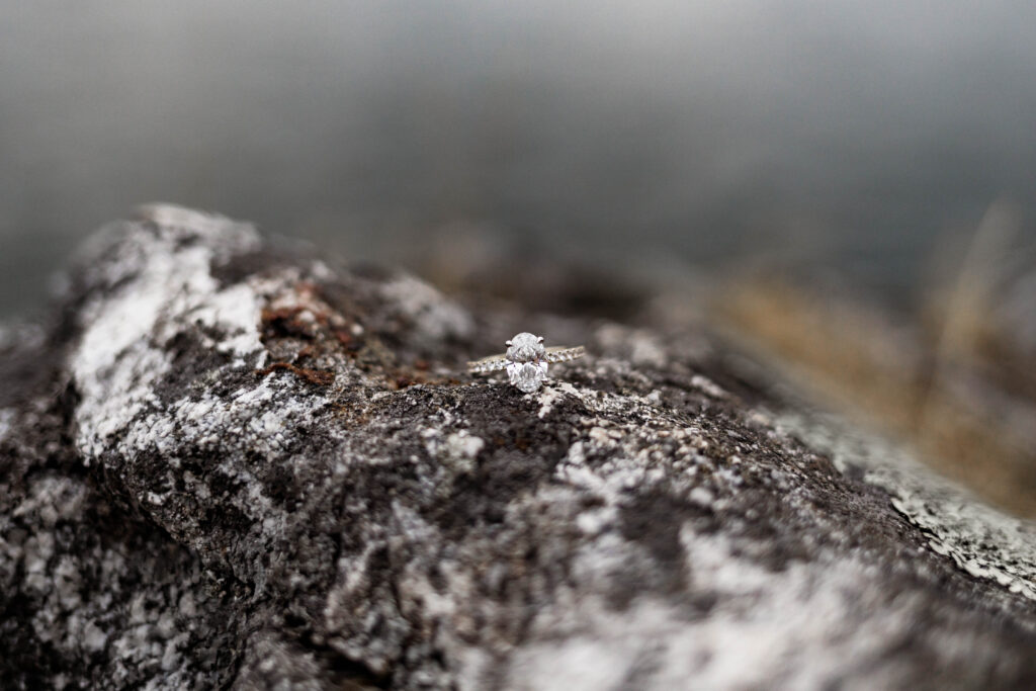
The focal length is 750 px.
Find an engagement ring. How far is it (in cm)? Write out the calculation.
Location: (525, 360)
Edges: (467, 370), (584, 352)
Size in pixels = sqrt((584 - 467)^2 + (370 - 352)^2) = 118 px
True size ≈ 1.9 cm
Distance = focal length * true size / size in pixels = 750 * 1.9 / 118 = 12.1 cm
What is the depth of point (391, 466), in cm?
10.7
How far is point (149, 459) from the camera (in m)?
0.117
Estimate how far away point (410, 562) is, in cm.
10.0
